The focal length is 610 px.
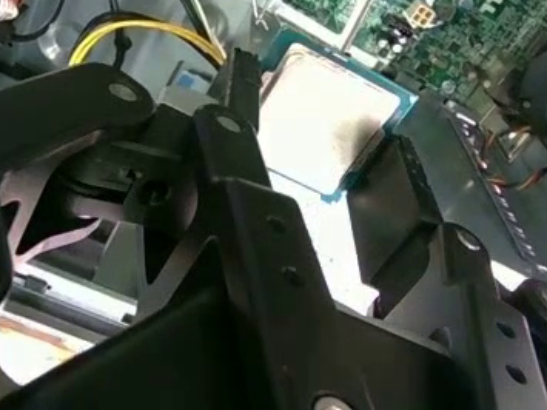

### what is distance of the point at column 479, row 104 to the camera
roughly 0.335 metres

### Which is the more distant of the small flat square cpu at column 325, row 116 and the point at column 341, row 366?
the small flat square cpu at column 325, row 116

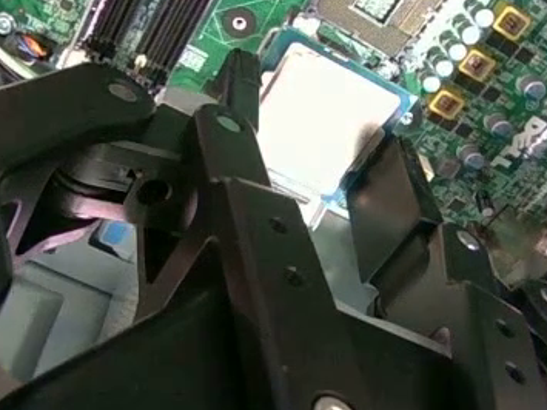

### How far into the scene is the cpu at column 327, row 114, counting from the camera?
roughly 0.148 metres

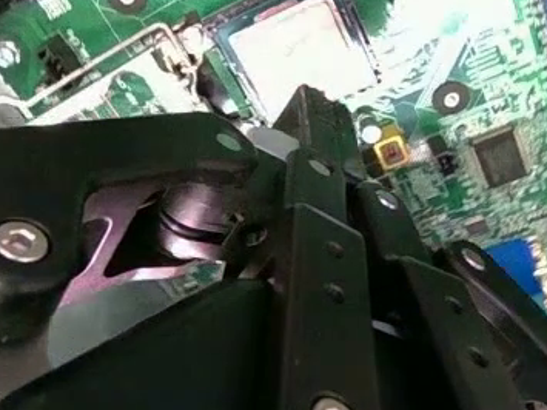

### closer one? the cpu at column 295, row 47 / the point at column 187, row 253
the point at column 187, row 253

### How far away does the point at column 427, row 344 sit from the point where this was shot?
roughly 0.088 metres

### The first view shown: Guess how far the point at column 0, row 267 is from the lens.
roughly 0.067 metres

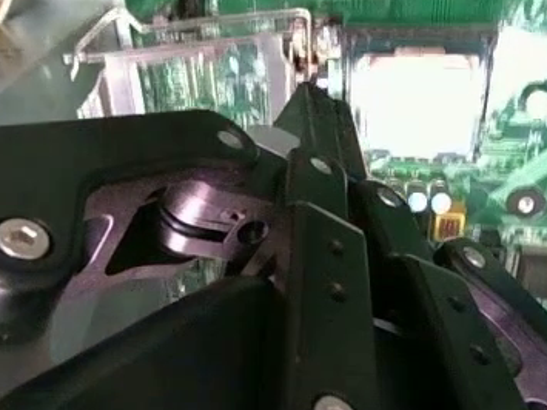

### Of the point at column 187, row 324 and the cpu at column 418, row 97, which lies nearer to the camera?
the point at column 187, row 324

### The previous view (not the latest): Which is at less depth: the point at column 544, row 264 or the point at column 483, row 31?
the point at column 483, row 31

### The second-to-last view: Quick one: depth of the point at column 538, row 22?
roughly 0.180 metres

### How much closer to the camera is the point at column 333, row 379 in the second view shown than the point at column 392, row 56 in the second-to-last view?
0.118 metres

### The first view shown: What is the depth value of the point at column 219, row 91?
roughly 0.135 metres

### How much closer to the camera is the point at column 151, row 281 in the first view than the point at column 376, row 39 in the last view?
0.065 metres

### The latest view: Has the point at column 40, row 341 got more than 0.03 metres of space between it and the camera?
yes

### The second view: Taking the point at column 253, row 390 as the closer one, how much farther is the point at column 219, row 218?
roughly 0.020 metres

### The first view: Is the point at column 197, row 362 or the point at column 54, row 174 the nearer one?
the point at column 197, row 362

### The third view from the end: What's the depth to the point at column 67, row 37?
roughly 0.219 metres

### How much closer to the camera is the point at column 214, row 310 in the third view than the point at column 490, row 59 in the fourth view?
0.089 metres

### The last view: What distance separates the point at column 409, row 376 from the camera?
roughly 0.087 metres

